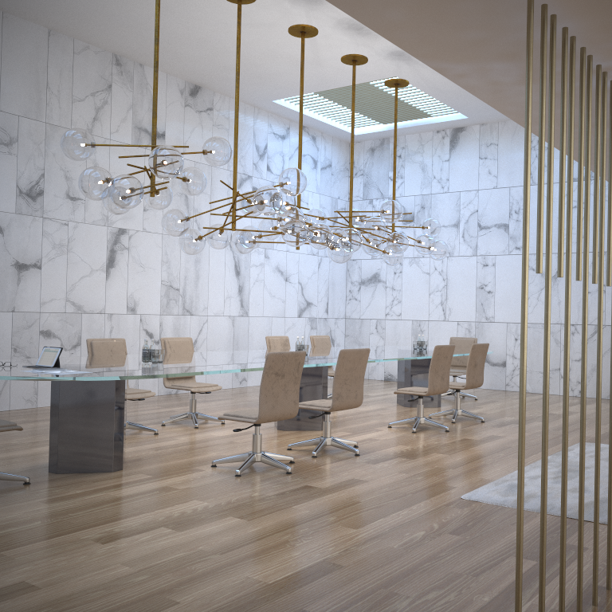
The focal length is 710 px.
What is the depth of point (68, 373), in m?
5.134
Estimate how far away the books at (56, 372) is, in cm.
518.7
